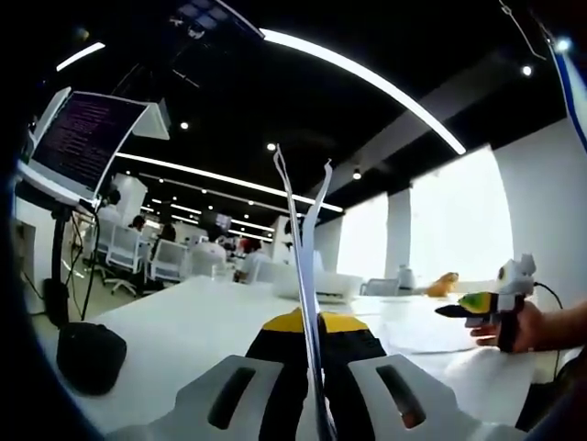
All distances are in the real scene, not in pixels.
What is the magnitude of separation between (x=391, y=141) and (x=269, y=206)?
401.4cm

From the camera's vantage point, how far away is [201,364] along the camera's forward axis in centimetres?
13.9

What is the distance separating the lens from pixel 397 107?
2.03 m

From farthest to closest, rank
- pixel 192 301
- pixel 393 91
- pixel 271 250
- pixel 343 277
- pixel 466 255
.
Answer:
pixel 271 250 > pixel 466 255 > pixel 393 91 > pixel 343 277 > pixel 192 301

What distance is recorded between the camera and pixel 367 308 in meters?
0.78

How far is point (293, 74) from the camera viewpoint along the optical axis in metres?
1.84

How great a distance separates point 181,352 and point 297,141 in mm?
3323

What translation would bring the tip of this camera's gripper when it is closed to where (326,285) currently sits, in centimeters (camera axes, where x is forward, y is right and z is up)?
(79.3, 7.2, -26.8)

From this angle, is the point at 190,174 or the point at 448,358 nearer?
the point at 448,358

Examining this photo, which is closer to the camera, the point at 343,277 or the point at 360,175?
the point at 343,277

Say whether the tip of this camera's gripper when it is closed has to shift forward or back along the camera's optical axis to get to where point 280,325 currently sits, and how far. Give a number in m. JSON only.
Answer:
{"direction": "back", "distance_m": 0.039}

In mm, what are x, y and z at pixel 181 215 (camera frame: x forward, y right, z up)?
(5696, -4596, 175)

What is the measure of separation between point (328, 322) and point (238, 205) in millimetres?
6104

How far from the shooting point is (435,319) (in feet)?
1.60

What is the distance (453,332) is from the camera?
12.44 inches

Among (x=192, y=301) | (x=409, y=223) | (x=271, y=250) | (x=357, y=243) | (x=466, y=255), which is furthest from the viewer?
(x=271, y=250)

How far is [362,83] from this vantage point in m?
1.82

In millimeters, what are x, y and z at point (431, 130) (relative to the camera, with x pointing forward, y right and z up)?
(2169, 1707, 1275)

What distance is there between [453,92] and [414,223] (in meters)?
2.25

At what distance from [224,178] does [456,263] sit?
4.53m

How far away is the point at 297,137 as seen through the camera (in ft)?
9.83

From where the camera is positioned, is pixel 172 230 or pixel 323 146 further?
pixel 323 146

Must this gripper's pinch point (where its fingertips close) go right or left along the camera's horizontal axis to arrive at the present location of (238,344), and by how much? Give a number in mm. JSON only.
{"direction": "left", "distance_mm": 105}

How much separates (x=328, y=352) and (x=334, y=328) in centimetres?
1.7

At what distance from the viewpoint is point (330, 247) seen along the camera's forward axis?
5.58 meters

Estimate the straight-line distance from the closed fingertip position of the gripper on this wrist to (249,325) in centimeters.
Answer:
28.4

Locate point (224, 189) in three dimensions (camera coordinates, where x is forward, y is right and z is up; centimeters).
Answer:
(517.7, -254.3, 88.9)
